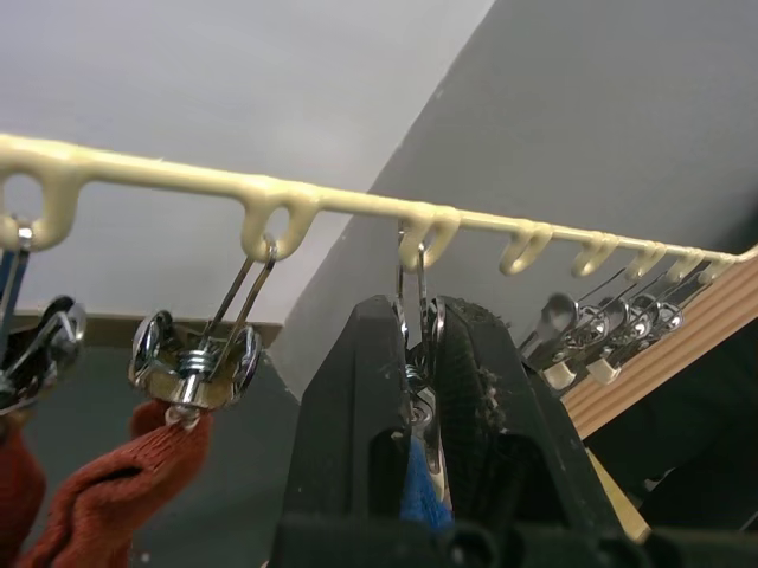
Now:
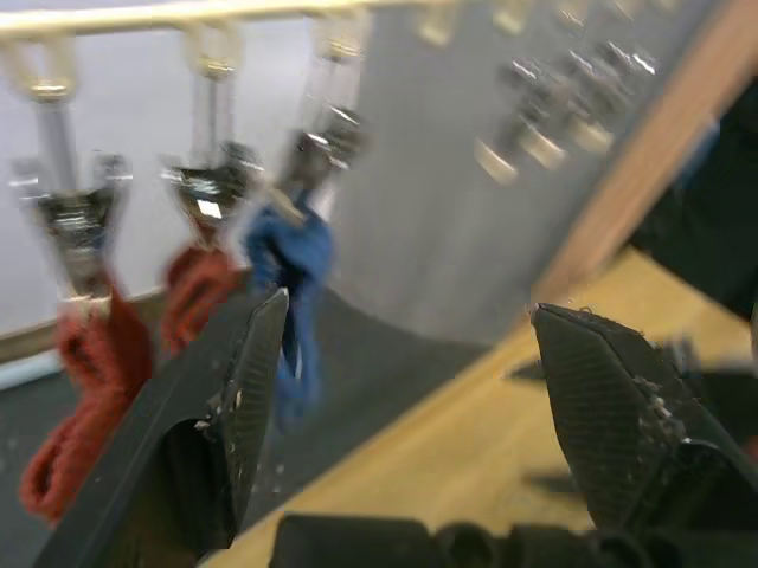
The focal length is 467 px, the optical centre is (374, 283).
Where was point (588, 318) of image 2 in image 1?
on the gripper
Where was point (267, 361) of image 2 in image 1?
on the gripper
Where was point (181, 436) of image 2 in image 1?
on the gripper
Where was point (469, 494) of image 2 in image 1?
out of view
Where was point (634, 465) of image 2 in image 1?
on the gripper
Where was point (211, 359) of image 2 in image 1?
on the gripper
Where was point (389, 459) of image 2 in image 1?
out of view
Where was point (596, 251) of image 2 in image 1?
hidden
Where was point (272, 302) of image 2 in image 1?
on the gripper
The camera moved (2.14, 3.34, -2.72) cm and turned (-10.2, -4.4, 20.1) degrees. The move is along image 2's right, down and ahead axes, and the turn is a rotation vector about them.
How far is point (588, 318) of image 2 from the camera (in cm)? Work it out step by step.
In image 1: it moves with the camera, so can't triangulate
Depth ≈ 9.0 cm
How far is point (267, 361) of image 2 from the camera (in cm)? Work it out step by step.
In image 1: it moves with the camera, so can't triangulate
Depth ≈ 8.7 cm
